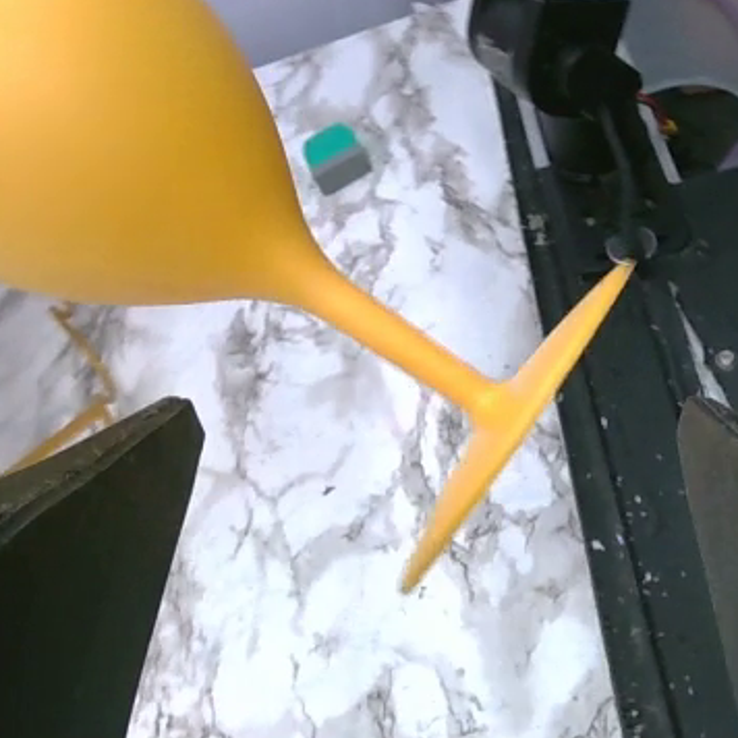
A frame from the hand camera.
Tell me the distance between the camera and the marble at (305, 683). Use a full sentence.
The marble at (305, 683) appears at a camera distance of 40.8 centimetres.
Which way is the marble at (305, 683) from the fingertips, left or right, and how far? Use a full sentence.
The left/right displacement of the marble at (305, 683) relative to the tool tip is 7.9 centimetres left.
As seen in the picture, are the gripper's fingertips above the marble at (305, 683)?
Yes.
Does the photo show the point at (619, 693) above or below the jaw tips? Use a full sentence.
The point at (619, 693) appears below the jaw tips in the photo.
